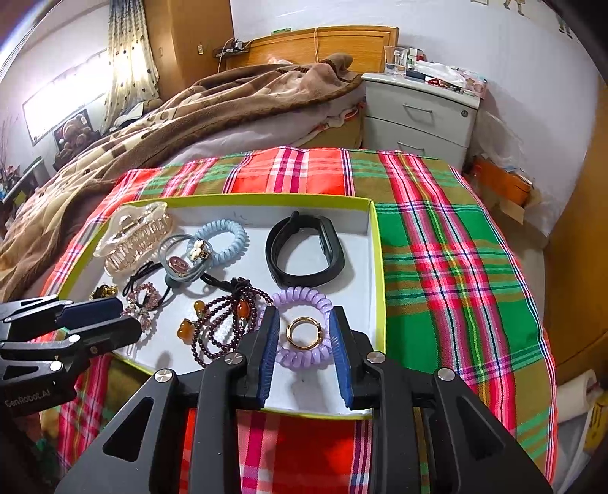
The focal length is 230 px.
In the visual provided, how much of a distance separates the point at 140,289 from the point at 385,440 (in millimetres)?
202

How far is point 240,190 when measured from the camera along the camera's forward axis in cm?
24.4

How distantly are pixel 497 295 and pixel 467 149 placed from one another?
0.67 metres

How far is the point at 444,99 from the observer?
488mm

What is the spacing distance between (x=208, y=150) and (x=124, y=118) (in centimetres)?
205.9

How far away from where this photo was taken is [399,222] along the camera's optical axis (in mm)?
203

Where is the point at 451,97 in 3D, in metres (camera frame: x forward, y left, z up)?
(0.466, -0.439, 0.465)

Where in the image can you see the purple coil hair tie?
[304, 300]

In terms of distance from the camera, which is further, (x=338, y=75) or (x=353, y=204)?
(x=338, y=75)

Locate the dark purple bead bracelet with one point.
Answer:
[224,323]

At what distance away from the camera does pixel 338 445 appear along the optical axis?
9.3 centimetres

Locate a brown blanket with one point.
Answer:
[189, 113]

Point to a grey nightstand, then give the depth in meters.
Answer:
(422,110), 0.556 meters

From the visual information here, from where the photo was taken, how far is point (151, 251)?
19.3 centimetres

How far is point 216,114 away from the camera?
50.0cm

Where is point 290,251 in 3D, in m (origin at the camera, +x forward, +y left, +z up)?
(0.183, 0.009, 0.003)

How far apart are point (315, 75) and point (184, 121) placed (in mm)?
476

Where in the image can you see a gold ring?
(304,331)

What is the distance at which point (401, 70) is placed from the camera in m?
0.55

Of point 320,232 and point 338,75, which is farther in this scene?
point 338,75

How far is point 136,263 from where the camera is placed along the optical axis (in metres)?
0.18
